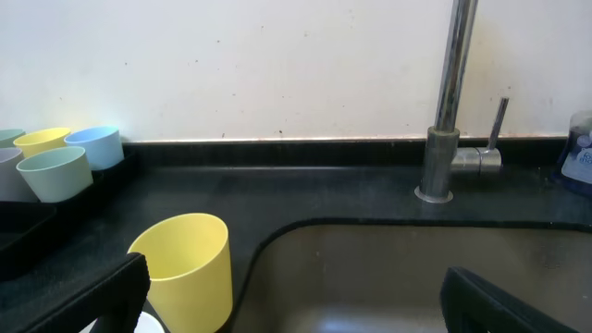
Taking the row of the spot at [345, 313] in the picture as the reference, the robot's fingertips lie above it.
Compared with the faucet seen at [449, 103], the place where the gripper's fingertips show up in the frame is lower.
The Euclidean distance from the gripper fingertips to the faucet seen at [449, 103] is 0.319 m.
